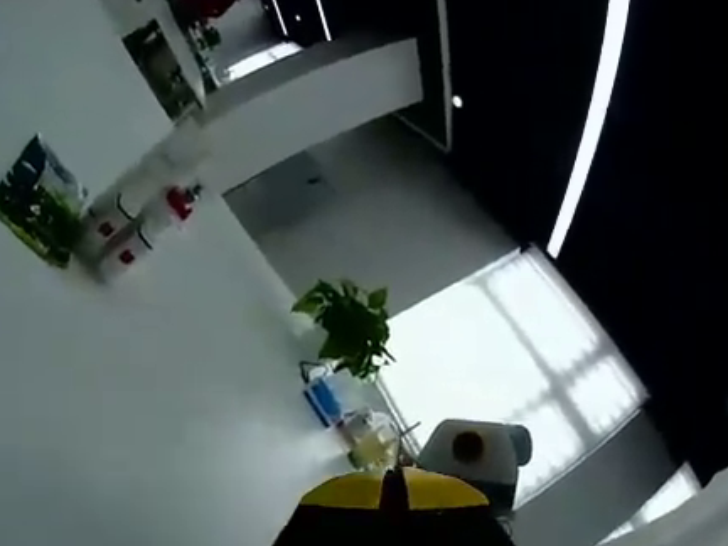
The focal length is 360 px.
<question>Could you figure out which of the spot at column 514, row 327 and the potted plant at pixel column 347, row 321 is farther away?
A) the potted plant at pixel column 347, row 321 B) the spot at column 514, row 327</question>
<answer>B</answer>
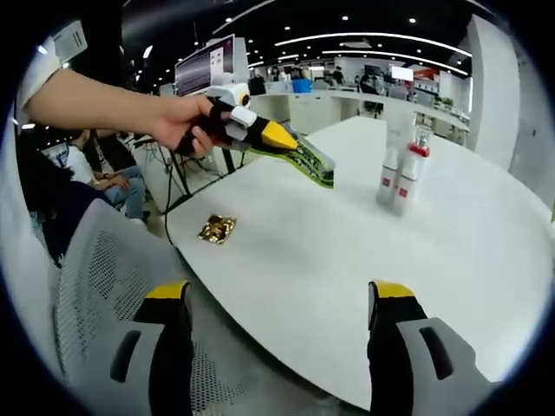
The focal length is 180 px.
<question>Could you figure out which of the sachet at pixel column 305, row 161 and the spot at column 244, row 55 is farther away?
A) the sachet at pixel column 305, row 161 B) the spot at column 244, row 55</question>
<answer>B</answer>
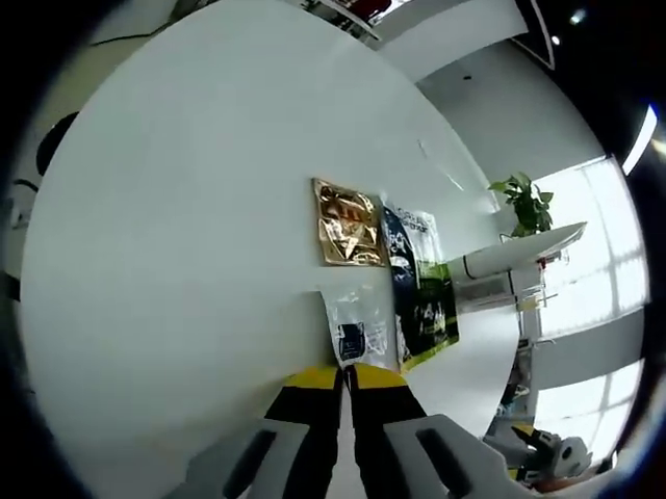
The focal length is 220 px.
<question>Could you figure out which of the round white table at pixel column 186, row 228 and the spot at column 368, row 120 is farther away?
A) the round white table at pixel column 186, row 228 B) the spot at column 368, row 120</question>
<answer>B</answer>
